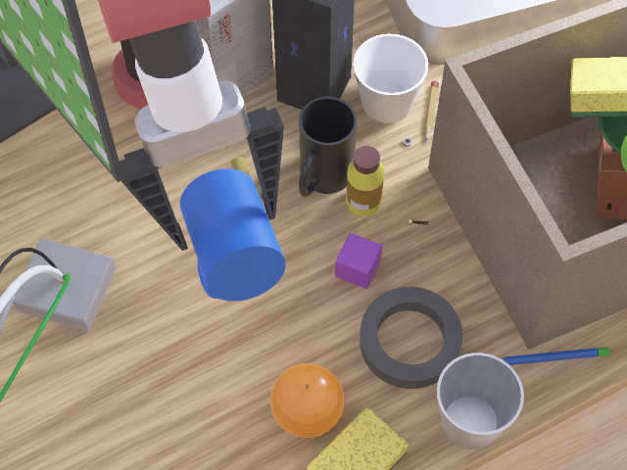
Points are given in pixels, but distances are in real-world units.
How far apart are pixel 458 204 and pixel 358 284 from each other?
0.497ft

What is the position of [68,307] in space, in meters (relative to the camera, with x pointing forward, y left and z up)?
(1.350, 0.275, -0.082)

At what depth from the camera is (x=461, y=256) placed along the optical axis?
141.4cm

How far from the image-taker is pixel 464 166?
52.75 inches

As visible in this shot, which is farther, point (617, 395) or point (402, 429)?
point (617, 395)

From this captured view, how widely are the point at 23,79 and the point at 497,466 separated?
0.996m

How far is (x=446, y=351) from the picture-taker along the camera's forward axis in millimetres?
1331

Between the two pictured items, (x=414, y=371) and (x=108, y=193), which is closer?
(x=414, y=371)

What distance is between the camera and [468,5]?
158.5 centimetres

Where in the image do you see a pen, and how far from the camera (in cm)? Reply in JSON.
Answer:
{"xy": [556, 355], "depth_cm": 134.4}

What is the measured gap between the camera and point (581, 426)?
2.013 meters

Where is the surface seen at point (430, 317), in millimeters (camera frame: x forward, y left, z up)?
(1376, -134, -95)

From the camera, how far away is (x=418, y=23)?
58.68 inches

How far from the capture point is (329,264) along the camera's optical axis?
140.9 cm

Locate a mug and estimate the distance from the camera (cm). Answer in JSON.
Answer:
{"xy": [231, 236], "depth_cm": 106.6}

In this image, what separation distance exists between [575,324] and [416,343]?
7.05 inches

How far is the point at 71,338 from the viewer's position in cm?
136.5

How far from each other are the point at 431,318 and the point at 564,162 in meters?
0.270

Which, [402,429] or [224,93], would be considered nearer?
[224,93]
